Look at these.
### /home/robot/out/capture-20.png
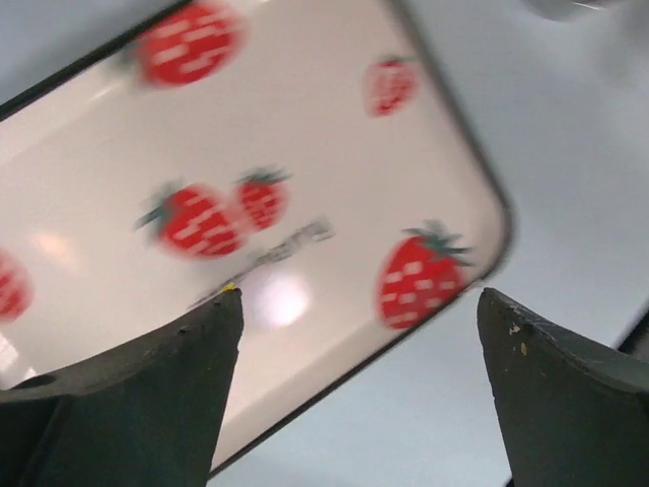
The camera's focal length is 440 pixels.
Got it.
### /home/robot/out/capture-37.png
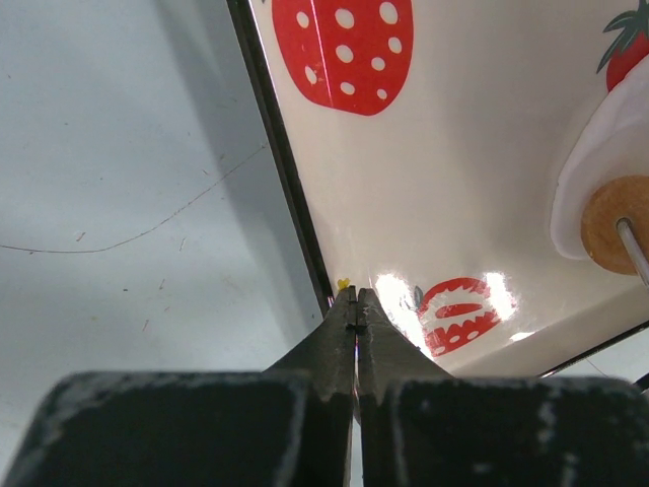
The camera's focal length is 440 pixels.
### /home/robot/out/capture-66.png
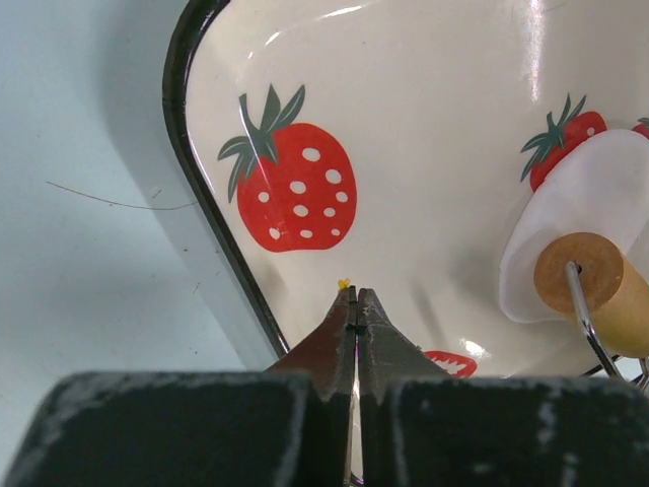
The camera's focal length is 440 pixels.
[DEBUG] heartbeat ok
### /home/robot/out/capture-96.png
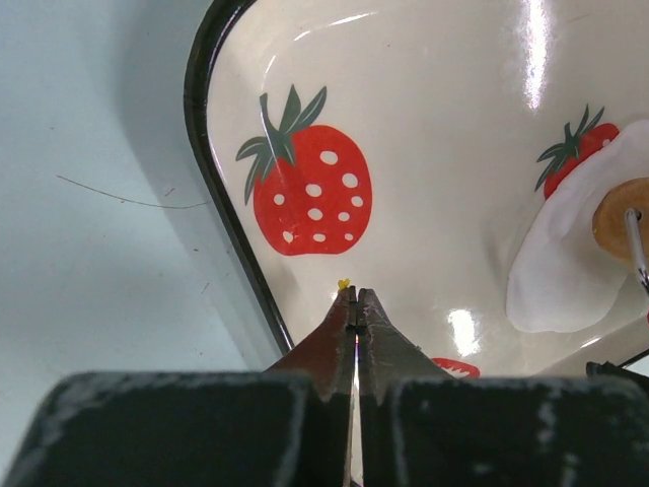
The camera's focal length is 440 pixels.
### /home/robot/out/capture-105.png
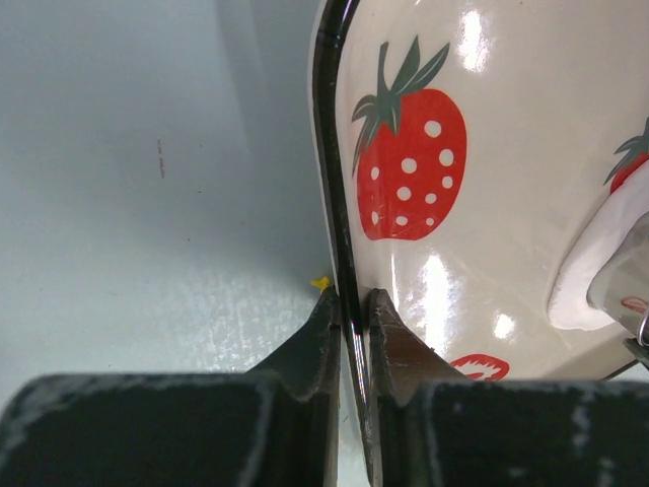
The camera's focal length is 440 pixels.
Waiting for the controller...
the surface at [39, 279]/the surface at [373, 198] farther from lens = The surface at [373, 198]
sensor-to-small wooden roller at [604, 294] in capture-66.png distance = 18 cm
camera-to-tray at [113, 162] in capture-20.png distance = 29 cm
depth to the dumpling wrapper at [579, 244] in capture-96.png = 21 cm
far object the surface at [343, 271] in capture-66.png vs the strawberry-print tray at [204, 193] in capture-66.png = The surface at [343, 271] in capture-66.png
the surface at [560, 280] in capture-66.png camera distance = 20 cm
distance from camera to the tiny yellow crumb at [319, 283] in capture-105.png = 15 cm
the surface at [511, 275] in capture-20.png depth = 34 cm
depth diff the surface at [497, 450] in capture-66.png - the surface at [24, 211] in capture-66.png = -11 cm
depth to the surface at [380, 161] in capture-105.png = 13 cm
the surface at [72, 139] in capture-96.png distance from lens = 13 cm
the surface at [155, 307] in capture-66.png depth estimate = 17 cm
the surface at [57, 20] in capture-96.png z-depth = 11 cm
